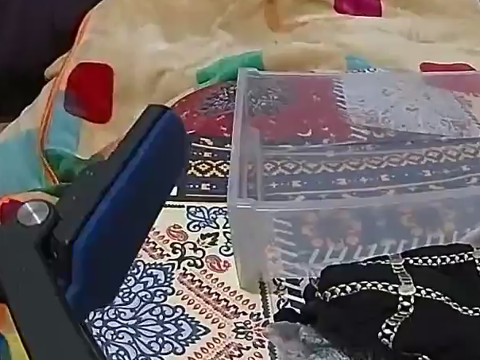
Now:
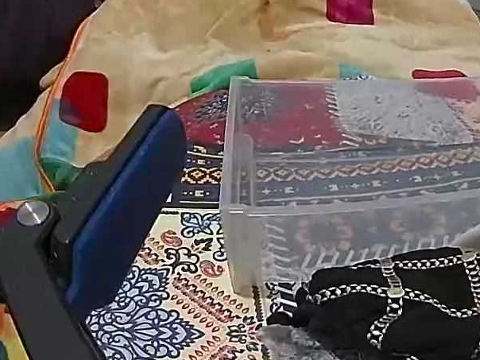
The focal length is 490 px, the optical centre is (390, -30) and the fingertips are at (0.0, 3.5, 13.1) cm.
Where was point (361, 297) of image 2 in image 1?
[371, 295]
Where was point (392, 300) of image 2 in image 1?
[403, 298]
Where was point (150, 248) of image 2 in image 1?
[155, 242]
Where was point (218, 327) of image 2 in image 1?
[224, 323]
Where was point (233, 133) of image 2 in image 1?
[240, 126]
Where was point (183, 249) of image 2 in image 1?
[189, 244]
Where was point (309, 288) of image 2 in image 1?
[318, 284]
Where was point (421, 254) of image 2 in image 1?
[431, 250]
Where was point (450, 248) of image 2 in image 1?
[461, 244]
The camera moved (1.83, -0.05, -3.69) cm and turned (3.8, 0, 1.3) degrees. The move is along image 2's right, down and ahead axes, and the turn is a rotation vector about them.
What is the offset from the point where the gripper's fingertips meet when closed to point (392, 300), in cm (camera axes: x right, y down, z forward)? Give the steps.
Match in image 1: (403, 298)
Lens distortion: too large to triangulate
Depth by eye ≈ 19.8 cm
Right of the camera ≈ 0.1 cm
Down from the camera ≈ 16.0 cm
Offset = (right, down, depth) − fingertips = (0.1, 16.0, 19.8) − (0.0, 3.5, 13.1) = (0.1, 12.5, 6.7) cm
Between the fingers? no
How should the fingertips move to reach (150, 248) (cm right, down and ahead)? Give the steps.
Match in image 1: (155, 242)
Lens distortion: large, but it mostly cancels out here
Without the rotation = (155, 242) rotated by (-3.8, 0, -1.3) degrees = (152, 292)
Shift in y = 292 − 248 = 44 px
Pixels from centre = 292 − (-30) = 322 px
Depth = (focal length × move down − pixels from centre × move ahead) / shift = (490 × (-0.05) − 322 × (-3.69)) / 44 = (-24.5 − (-1188.18)) / 44 = 1163.68 / 44 = 26.4 cm
Right of the camera ≈ -16.4 cm
Down from the camera ≈ 18.9 cm
Offset = (right, down, depth) − fingertips = (-16.4, 18.9, 26.4) − (0.0, 3.5, 13.1) = (-16.4, 15.4, 13.3) cm
Between the fingers? no
